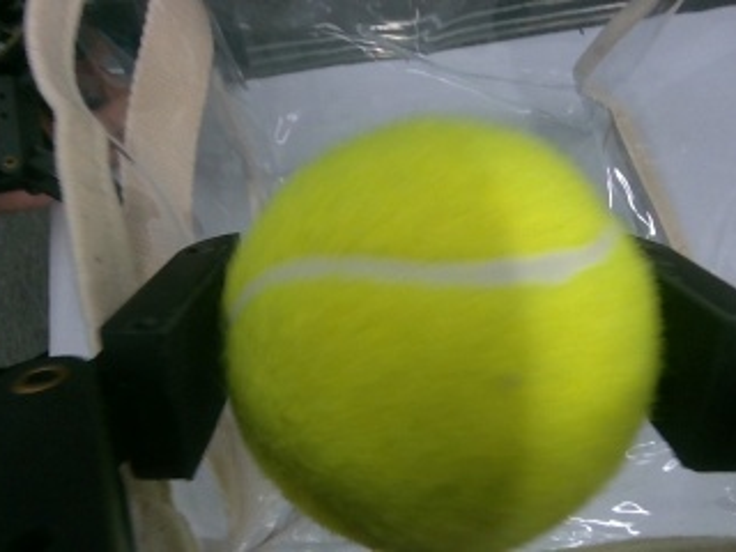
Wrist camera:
Input: Which object lies further away from the lens, point <629, 169> or point <318, 465>? Tell me briefly.
Output: The more distant is point <629, 169>.
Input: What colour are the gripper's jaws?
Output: Black
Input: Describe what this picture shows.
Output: A yellow-green tennis ball is held between the black jaws of a gripper, with a clear plastic bag with beige straps behind it.
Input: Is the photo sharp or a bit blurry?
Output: A bit blurry
